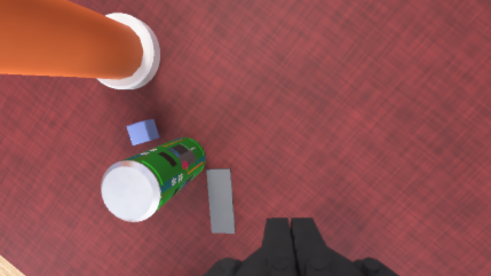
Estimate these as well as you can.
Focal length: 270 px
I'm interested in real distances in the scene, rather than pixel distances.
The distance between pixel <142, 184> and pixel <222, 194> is 14.4 cm.
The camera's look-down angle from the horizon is 77°.
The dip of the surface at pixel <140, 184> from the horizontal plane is 0°.
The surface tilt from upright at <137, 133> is 90°.
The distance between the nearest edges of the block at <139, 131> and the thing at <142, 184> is 1.7 cm.
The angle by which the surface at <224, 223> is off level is 0°.
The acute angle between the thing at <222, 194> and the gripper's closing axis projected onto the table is 88°.
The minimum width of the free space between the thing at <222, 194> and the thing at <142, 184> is 0.5 cm.
